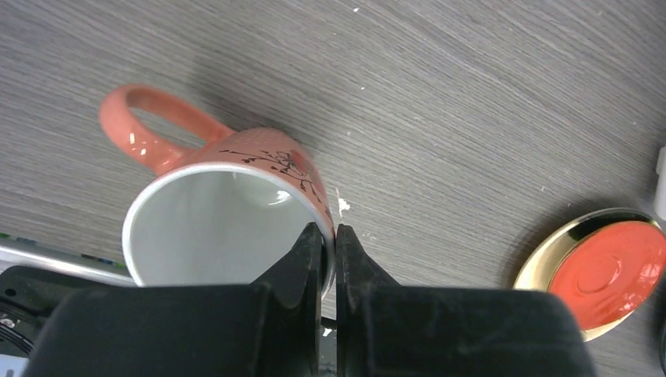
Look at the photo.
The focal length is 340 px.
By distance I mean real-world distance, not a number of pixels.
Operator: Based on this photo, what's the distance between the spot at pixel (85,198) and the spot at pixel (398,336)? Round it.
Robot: 10 in.
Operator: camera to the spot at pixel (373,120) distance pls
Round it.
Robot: 9 in.
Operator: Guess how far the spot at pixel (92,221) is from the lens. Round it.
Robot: 9 in.
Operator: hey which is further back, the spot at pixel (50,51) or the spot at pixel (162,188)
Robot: The spot at pixel (50,51).
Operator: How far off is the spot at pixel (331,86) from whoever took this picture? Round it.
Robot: 8 in.
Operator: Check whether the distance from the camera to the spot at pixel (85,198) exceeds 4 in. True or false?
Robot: True.
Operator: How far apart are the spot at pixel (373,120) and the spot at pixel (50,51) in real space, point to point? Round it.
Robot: 7 in.
